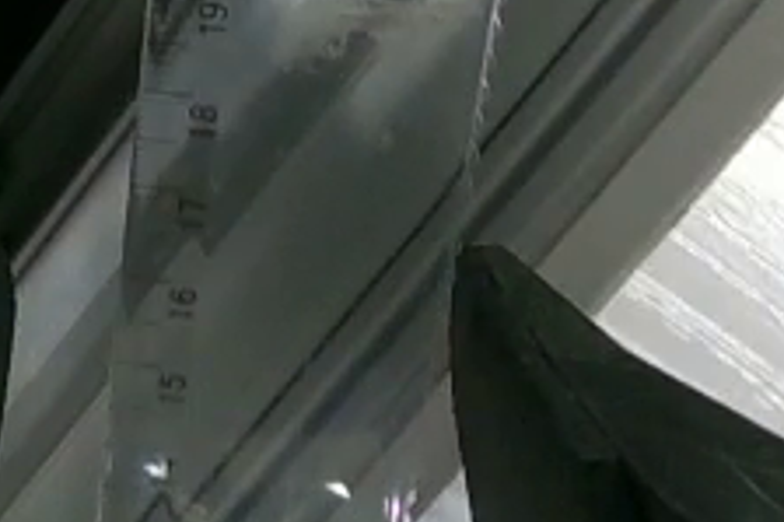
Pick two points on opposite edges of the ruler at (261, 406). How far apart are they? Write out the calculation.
Physical size: about 3.5 cm
Edges: (109, 391), (437, 425)
Size in the image = sqrt((437 - 109)^2 + (425 - 391)^2) = 330 px
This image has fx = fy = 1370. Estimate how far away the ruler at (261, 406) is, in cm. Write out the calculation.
Depth = focal length * physical size / size in the image = 1370 * 3.5 / 330 = 14.5 cm
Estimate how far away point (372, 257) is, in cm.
14.2
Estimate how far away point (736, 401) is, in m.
0.149
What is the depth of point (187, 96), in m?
0.136
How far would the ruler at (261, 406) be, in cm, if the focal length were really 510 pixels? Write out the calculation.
Depth = focal length * physical size / size in the image = 510 * 3.5 / 330 = 5.4 cm
